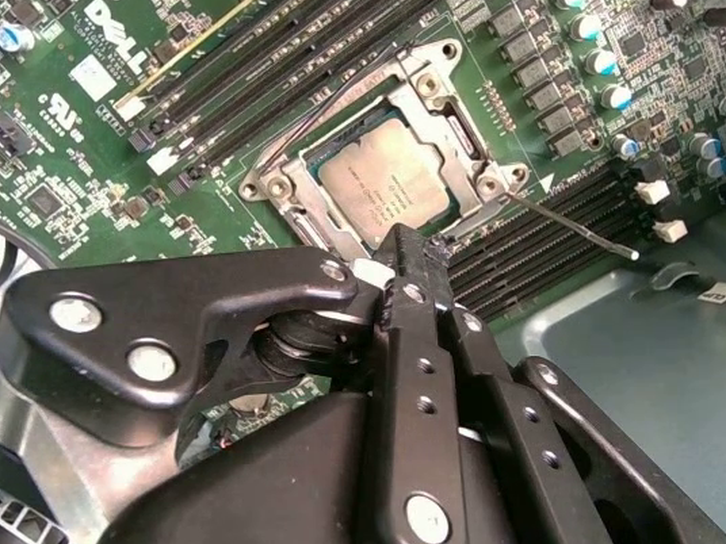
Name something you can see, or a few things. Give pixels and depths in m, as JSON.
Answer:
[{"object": "cpu", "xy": [386, 190], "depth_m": 0.214}, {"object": "thin locking lever", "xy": [570, 225], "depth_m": 0.187}]

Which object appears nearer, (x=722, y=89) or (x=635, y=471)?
(x=635, y=471)

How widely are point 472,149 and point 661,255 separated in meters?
0.098

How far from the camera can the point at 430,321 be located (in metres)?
0.116

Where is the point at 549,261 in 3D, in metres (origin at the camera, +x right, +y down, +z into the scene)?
(0.082, -0.004, 0.235)

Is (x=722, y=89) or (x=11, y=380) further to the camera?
(x=722, y=89)

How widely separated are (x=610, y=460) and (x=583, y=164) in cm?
14.9

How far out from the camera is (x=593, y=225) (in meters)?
0.228

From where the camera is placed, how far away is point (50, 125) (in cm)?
21.1

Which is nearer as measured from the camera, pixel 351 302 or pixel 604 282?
pixel 351 302

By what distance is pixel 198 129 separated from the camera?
0.207 meters

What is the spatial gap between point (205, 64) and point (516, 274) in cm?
15.3

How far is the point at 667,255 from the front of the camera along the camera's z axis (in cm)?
22.8

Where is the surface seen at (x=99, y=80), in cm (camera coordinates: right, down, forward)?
(-9.9, -7.2, 20.4)

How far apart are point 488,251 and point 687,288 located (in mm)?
80

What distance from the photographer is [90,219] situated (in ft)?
0.747

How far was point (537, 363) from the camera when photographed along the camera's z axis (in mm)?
119

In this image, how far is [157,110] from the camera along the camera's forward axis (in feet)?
0.659
